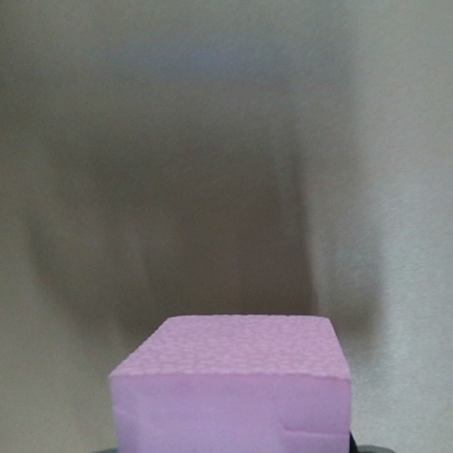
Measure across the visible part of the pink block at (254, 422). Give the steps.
Physical size ≈ 5.8 cm
Edge pixels: (115, 422), (349, 422)
Size in pixels = 349 - 115 = 234 px
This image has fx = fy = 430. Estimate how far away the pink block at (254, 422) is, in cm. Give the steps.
Depth = focal length × physical size / size in pixels = 430 × 5.8 / 234 = 10.7 cm
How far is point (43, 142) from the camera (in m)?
0.174
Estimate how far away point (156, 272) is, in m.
0.179
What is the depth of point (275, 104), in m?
0.168
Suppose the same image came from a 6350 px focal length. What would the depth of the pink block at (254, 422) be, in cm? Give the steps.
Depth = focal length × physical size / size in pixels = 6350 × 5.8 / 234 = 157.4 cm
